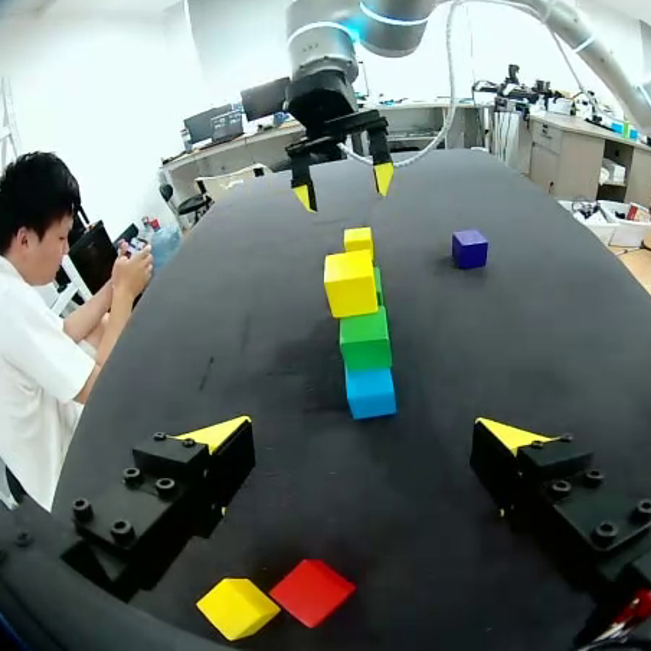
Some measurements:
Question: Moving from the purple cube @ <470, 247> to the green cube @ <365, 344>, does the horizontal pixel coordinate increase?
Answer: no

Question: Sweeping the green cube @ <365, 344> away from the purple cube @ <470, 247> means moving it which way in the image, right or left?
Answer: left

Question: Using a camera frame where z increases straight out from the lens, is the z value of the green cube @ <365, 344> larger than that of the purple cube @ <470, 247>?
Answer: no

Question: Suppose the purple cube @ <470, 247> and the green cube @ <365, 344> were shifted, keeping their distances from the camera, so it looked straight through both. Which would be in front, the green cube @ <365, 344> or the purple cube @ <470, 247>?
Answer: the green cube

